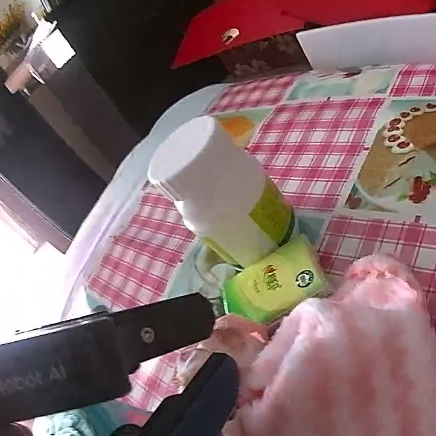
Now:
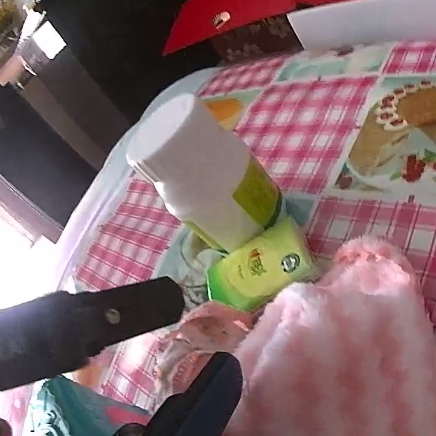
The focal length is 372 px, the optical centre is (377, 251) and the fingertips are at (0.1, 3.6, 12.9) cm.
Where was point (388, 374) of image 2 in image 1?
[397, 382]
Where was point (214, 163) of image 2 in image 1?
[232, 183]
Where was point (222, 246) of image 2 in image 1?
[237, 261]
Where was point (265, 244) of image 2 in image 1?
[279, 260]
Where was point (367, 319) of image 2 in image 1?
[378, 331]
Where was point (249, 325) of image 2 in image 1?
[266, 337]
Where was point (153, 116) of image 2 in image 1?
[172, 136]
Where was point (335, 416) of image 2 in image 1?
[348, 421]
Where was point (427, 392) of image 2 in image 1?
[432, 399]
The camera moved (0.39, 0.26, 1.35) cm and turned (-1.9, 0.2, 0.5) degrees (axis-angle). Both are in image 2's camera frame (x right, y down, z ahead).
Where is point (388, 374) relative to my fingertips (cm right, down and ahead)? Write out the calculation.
Same point in image 1: (397, 382)
Lens distortion: small
Corrected for the turn = (397, 382) rotated by (1.9, -0.2, -0.5) degrees = (397, 368)
Parallax in x = 397 − 388 = 9 px, too small to triangulate
Estimated depth ≈ 13.2 cm
Right of the camera = (x − centre x) × depth ÷ focal length = (388 − 377) × 13.2 ÷ 372 = 0.4 cm
Down from the camera = (y − centre y) × depth ÷ focal length = (374 − 251) × 13.2 ÷ 372 = 4.4 cm
Offset = (right, down, depth) − fingertips = (0.4, 4.4, 13.2) − (0.1, 3.6, 12.9) = (0.3, 0.8, 0.3) cm
Would closing now pinch that exact spot? yes
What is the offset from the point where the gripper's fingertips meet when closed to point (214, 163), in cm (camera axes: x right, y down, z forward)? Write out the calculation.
Same point in image 1: (232, 183)
Lens distortion: too large to triangulate
Estimated depth ≈ 17.0 cm
Right of the camera ≈ -8.2 cm
Down from the camera ≈ -4.4 cm
Offset = (right, down, depth) − fingertips = (-8.2, -4.4, 17.0) − (0.1, 3.6, 12.9) = (-8.3, -8.0, 4.1) cm
Would closing now pinch that exact spot? no
